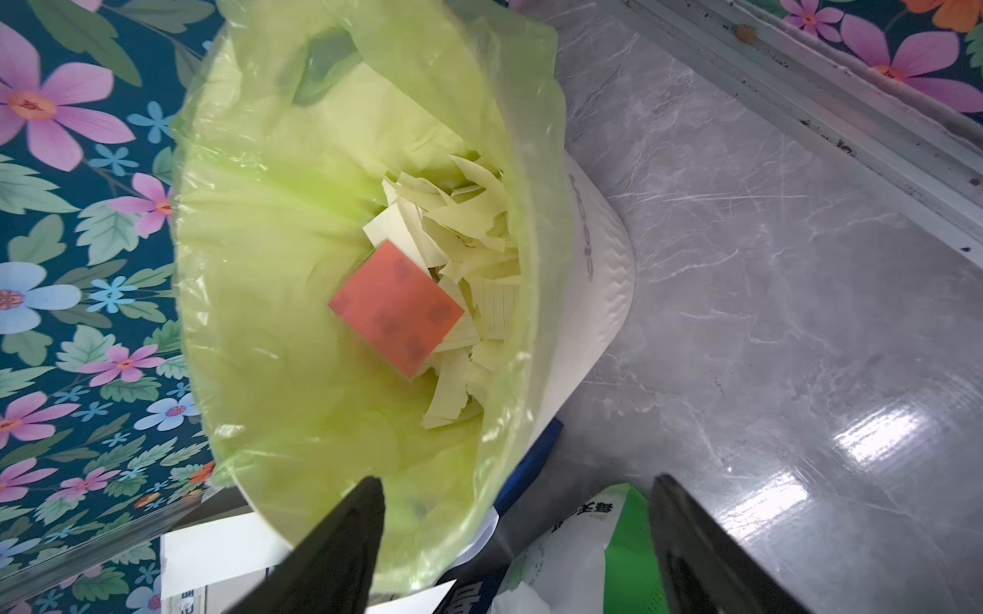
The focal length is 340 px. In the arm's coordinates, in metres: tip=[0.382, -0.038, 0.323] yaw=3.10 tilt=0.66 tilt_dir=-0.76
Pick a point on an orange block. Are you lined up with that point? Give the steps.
Orange block: at (392, 308)
Where the gripper would land if lowered vertically: (659, 338)
Error right in the picture ≈ -0.193 m
Error up in the picture ≈ 0.032 m
Picture right, in the arm's axes = (cos(yaw), sin(yaw)) = (cos(3.10), sin(3.10)) = (-0.999, 0.042)
Picture up, in the arm's axes = (-sin(yaw), cos(yaw)) = (-0.042, -0.999)
Move = error right × picture right + error up × picture up = -0.193 × (-0.999, 0.042) + 0.032 × (-0.042, -0.999) = (0.191, -0.040) m
Target = tip + move = (0.382, -0.038) + (0.191, -0.040) = (0.573, -0.078) m
Distance to move = √(0.191² + (-0.040)²) = 0.195 m
Lined up (within 0.02 m)? 0.195 ≥ 0.02, so no
